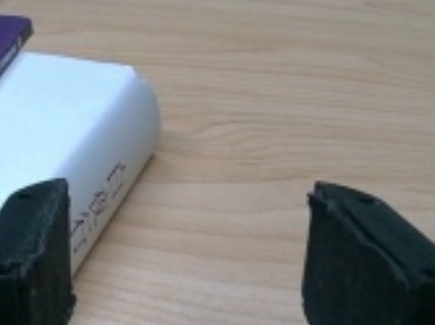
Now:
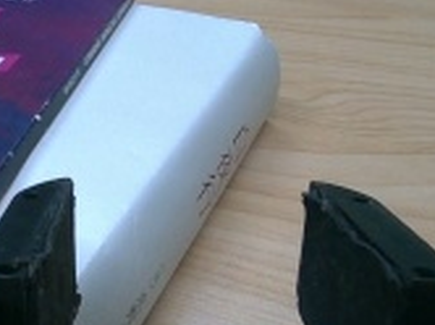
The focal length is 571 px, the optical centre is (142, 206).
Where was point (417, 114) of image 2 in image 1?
[294, 140]
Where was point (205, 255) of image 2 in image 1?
[87, 288]
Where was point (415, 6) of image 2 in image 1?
[300, 38]
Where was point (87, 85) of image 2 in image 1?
out of view
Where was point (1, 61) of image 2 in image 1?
out of view
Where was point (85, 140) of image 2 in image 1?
out of view
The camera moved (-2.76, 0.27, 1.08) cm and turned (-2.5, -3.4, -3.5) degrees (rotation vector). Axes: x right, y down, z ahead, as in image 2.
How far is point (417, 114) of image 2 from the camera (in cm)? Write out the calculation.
In image 1: (294, 140)
Lens distortion: small
With the camera's turn undone = (294, 140) rotated by (2.5, 3.4, 3.5) degrees = (337, 124)
Parallax in x = 337 − 417 = -80 px
Pixels from centre = 337 − 142 = 195 px
Depth = (focal length × move right − pixels from centre × move ahead) ÷ parallax = (571 × (-2.76) − 195 × 1.08) ÷ (-80) = (-1575.96 − 210.6) ÷ (-80) = -1786.56 ÷ (-80) = 22.3 cm
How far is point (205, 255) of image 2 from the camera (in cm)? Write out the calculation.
In image 1: (87, 288)
Lens distortion: small
With the camera's turn undone = (87, 288) rotated by (2.5, 3.4, 3.5) degrees = (117, 260)
Parallax in x = 117 − 205 = -88 px
Pixels from centre = 117 − 142 = -25 px
Depth = (focal length × move right − pixels from centre × move ahead) ÷ parallax = (571 × (-2.76) − (-25) × 1.08) ÷ (-88) = (-1575.96 − (-27)) ÷ (-88) = -1548.96 ÷ (-88) = 17.6 cm
